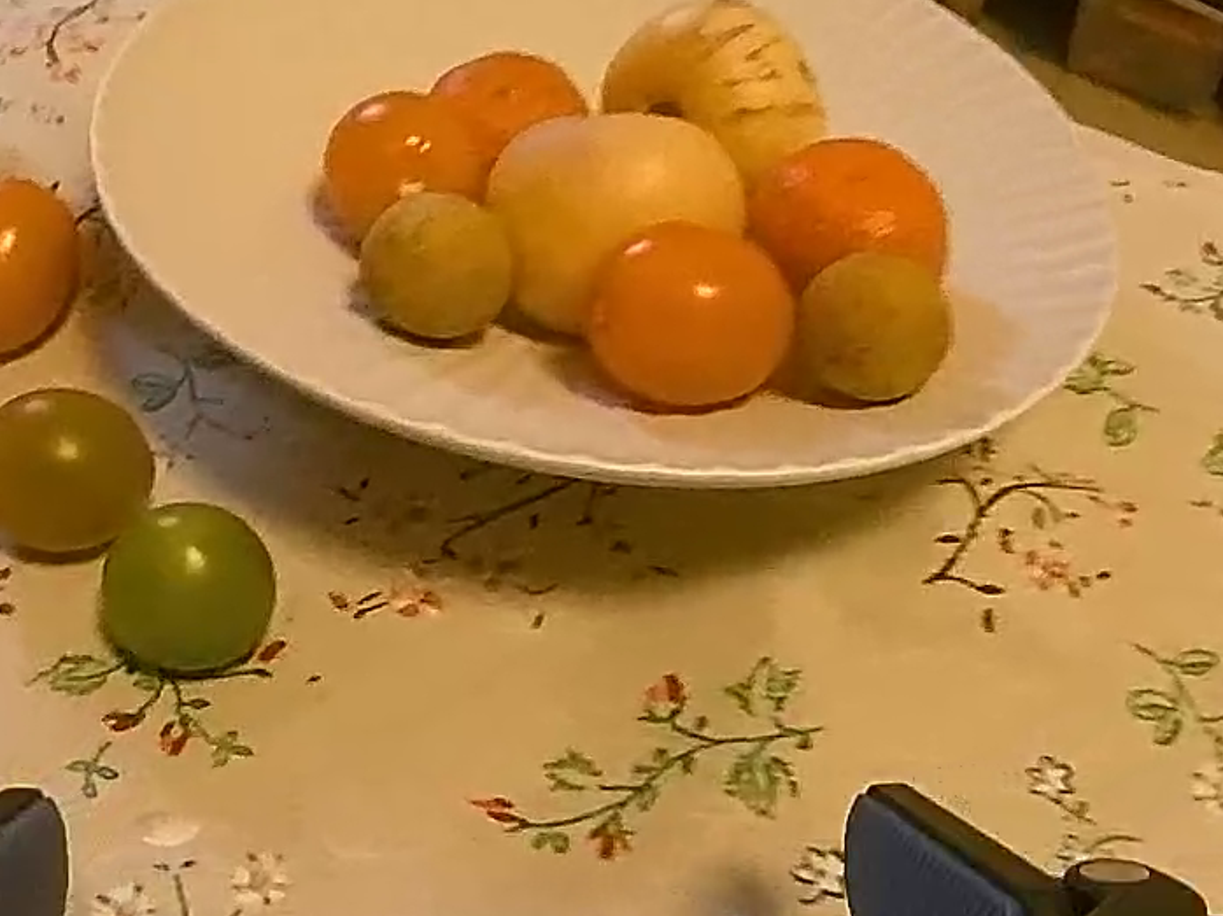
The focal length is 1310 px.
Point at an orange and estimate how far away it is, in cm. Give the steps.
Pixel: (694, 310)
Edges: (594, 295), (788, 343)
Size in the image = sqrt((788 - 594)**2 + (343 - 295)**2) = 200 px
True size ~ 3.3 cm
Distance from the camera = focal length * true size / size in the image = 1310 * 3.3 / 200 = 21.6 cm
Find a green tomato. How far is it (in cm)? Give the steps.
Pixel: (188, 585)
Edges: (100, 589), (275, 589)
Size in the image = 275 - 100 = 175 px
True size ~ 2.8 cm
Distance from the camera = focal length * true size / size in the image = 1310 * 2.8 / 175 = 21.0 cm
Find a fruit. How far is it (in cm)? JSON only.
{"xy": [577, 183], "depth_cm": 22.6}
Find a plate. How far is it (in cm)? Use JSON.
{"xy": [218, 112], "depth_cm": 26.5}
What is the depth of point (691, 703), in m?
0.203
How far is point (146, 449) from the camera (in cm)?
22.2
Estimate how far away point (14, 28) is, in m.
0.339
